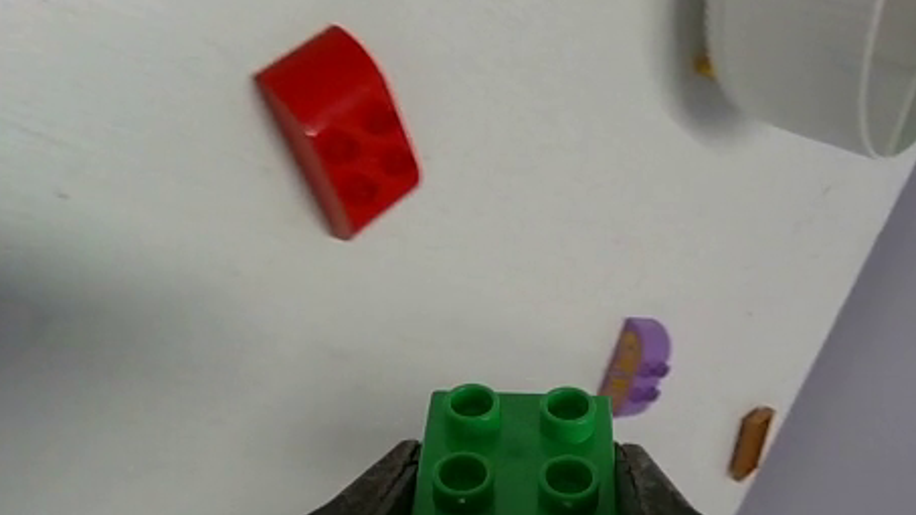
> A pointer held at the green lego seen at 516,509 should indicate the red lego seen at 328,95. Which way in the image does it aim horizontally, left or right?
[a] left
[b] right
a
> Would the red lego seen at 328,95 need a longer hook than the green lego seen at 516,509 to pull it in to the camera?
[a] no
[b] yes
b
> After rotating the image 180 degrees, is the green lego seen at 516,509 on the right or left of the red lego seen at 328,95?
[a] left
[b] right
a
